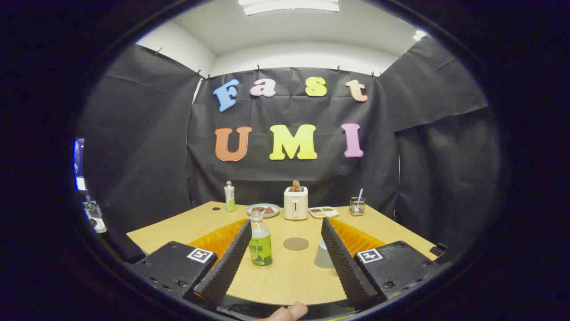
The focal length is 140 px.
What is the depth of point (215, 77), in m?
1.051
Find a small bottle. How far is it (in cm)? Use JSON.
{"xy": [260, 243], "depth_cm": 29.0}
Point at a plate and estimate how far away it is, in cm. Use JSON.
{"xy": [274, 206], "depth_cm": 88.3}
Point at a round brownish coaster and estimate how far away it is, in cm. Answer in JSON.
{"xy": [295, 243], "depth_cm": 44.9}
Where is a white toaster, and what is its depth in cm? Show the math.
Position in the image: (295, 199)
Edges: (283, 203), (307, 203)
Size in the image = 307 - 283 = 24 px
True size ≈ 12.2 cm
Distance from the camera = focal length · true size / size in the image = 140 · 12.2 / 24 = 71.2 cm
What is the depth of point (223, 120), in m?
1.061
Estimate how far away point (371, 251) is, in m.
0.063
